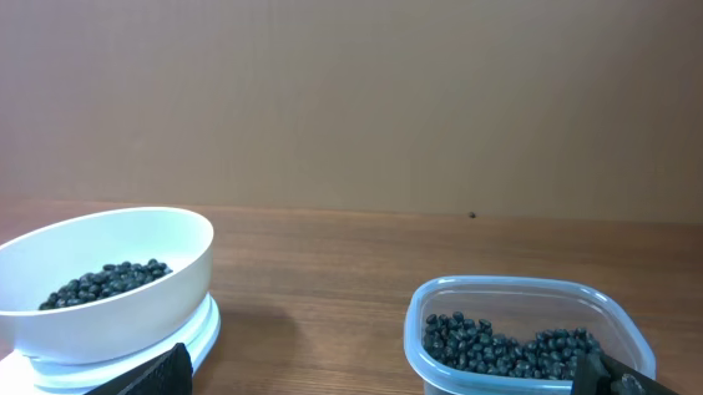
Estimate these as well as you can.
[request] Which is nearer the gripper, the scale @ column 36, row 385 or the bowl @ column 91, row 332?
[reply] The bowl.
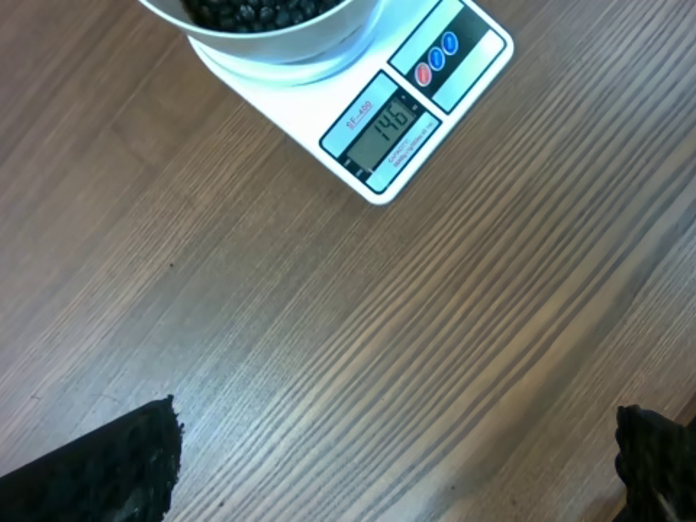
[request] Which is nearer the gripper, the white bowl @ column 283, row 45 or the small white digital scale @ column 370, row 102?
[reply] The white bowl.
